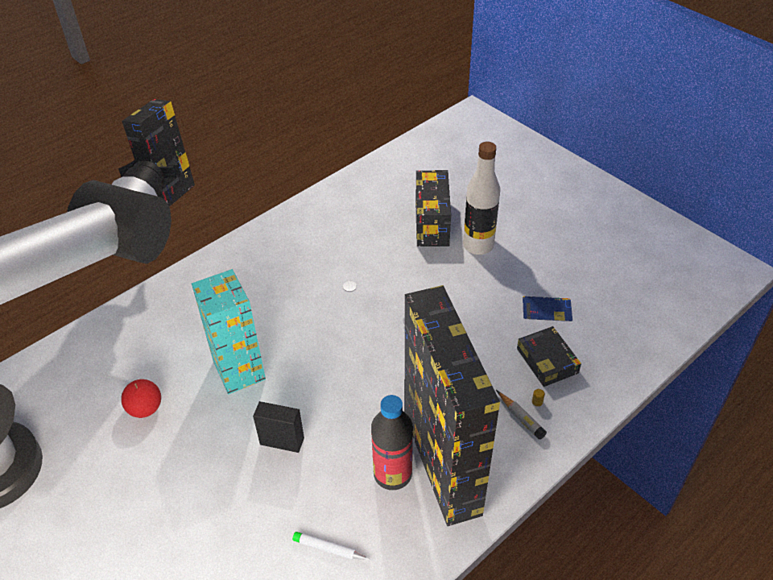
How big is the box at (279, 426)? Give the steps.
True size ≈ 7.4 cm
Edges: (255, 422), (303, 431)
Size in the image = √((303 - 255)² + (431 - 422)²) = 49 px
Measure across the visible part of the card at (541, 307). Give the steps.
True size ≈ 8.5 cm
Edges: (523, 307), (571, 309)
Size in the image = √((571 - 523)² + (309 - 307)²) = 48 px
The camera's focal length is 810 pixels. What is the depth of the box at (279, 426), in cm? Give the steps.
Distance from the camera = focal length · true size / size in the image = 810 · 7.4 / 49 = 122.3 cm
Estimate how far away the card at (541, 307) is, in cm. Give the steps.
Distance from the camera = focal length · true size / size in the image = 810 · 8.5 / 48 = 143.4 cm
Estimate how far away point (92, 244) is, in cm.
119.0
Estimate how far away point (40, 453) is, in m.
1.247
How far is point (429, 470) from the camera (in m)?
1.200
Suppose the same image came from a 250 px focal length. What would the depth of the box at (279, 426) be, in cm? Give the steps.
Distance from the camera = focal length · true size / size in the image = 250 · 7.4 / 49 = 37.8 cm
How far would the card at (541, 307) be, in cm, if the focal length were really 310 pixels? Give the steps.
Distance from the camera = focal length · true size / size in the image = 310 · 8.5 / 48 = 54.9 cm
